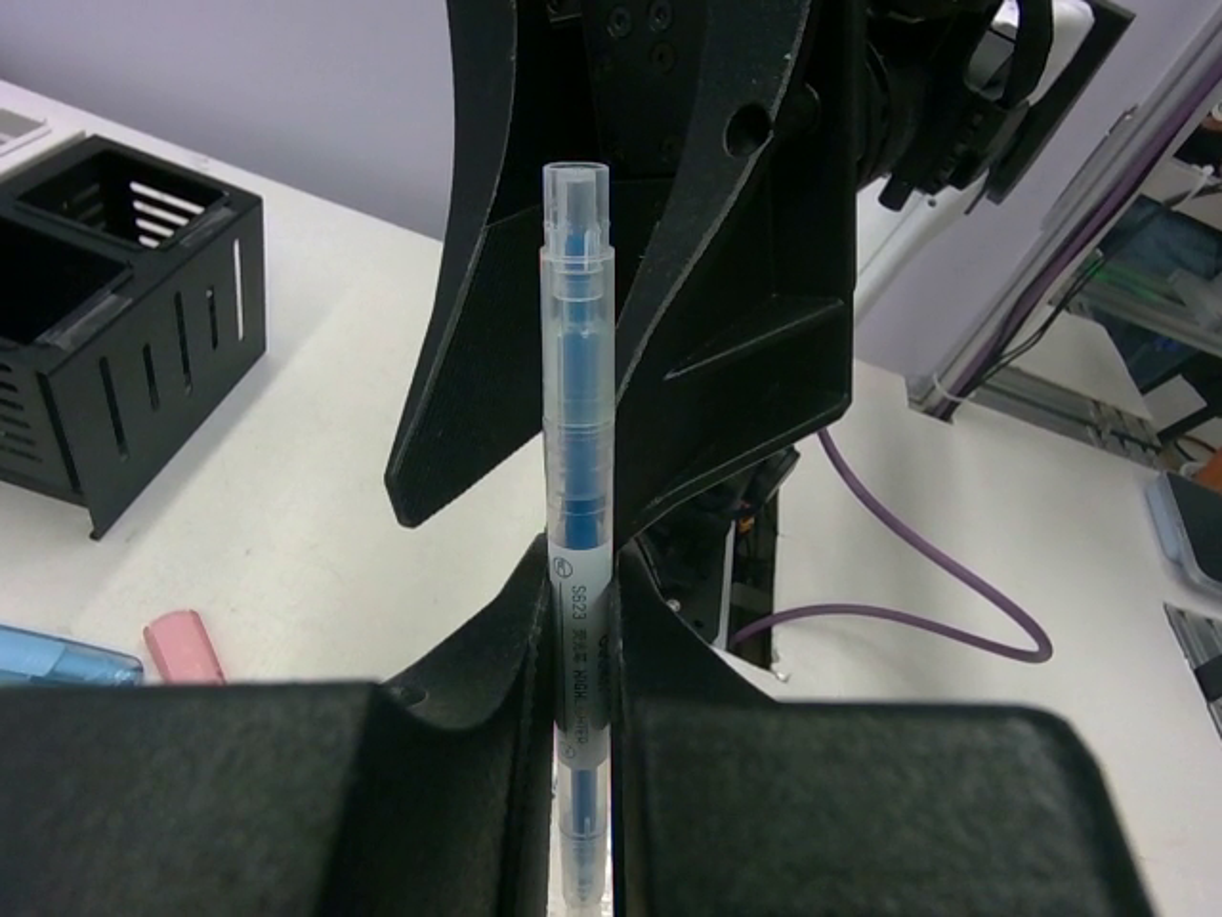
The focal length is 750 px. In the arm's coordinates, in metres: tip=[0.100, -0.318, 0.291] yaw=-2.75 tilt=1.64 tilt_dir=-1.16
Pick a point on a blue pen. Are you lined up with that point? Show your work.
Blue pen: pixel (579, 256)
Going straight down, the gripper lands at: (581, 587)
Error right in the image ≈ -0.018 m
Error up in the image ≈ -0.002 m
Image right, in the arm's axes = (cos(yaw), sin(yaw)) = (cos(-2.75), sin(-2.75)) = (-0.924, -0.382)
Image up, in the arm's axes = (-sin(yaw), cos(yaw)) = (0.382, -0.924)
Move = error right × image right + error up × image up = -0.018 × (-0.924, -0.382) + (-0.002) × (0.382, -0.924) = (0.016, 0.009) m
Target = tip + move = (0.100, -0.318) + (0.016, 0.009) = (0.116, -0.309) m
Distance to move = √(0.016² + 0.009²) = 0.018 m
Lined up (within 0.02 m)? 0.018 < 0.02, so yes
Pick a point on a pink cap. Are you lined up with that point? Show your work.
Pink cap: pixel (176, 639)
Going straight down, the gripper lands at: (581, 587)
Error right in the image ≈ -0.151 m
Error up in the image ≈ 0.125 m, ignoring height (the point only appears below the landing spot because of the viewpoint)
Image right, in the arm's axes = (cos(yaw), sin(yaw)) = (cos(-2.75), sin(-2.75)) = (-0.924, -0.382)
Image up, in the arm's axes = (-sin(yaw), cos(yaw)) = (0.382, -0.924)
Move = error right × image right + error up × image up = -0.151 × (-0.924, -0.382) + 0.125 × (0.382, -0.924) = (0.187, -0.058) m
Target = tip + move = (0.100, -0.318) + (0.187, -0.058) = (0.287, -0.376) m
Distance to move = √(0.187² + (-0.058)²) = 0.196 m
Lined up (within 0.02 m)? 0.196 ≥ 0.02, so no
